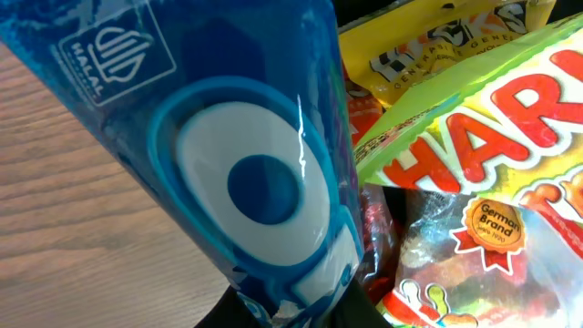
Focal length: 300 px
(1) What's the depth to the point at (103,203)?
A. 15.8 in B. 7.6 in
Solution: B
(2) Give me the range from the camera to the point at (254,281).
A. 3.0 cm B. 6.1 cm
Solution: B
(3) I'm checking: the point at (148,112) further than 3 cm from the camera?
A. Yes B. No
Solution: A
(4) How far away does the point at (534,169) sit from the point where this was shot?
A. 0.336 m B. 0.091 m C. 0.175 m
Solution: B
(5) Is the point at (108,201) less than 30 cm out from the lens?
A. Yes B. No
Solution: A
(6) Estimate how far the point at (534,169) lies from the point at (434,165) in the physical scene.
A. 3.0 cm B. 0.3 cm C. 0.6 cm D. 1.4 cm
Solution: A
